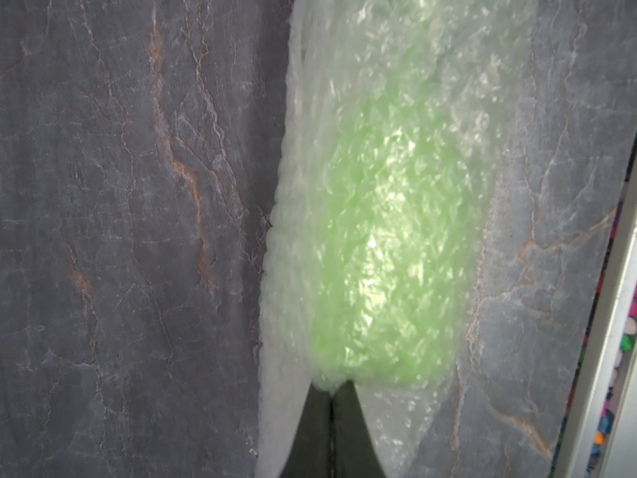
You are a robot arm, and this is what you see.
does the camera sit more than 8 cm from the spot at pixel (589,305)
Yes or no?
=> yes
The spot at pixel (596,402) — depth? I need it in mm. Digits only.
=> 161
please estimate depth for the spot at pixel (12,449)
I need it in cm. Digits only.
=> 22.9
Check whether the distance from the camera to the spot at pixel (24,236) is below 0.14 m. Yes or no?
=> no
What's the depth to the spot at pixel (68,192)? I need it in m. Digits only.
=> 0.200
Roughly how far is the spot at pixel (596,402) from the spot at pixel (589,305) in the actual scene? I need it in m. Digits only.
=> 0.059
